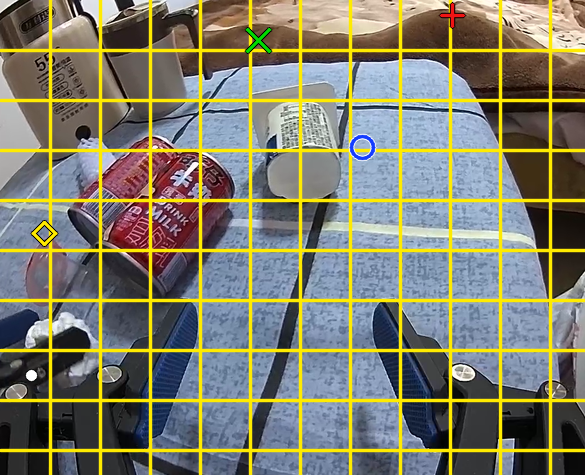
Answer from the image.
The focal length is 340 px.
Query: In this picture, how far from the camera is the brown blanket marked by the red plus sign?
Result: 450 mm.
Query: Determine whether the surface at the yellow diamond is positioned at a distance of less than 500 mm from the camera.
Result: Yes.
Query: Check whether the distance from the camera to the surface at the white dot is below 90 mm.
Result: No.
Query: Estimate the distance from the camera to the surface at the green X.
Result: 570 mm.
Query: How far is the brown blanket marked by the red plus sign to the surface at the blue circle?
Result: 428 mm.
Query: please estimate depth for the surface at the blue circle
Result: 256 mm.
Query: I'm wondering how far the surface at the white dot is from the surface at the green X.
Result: 635 mm.
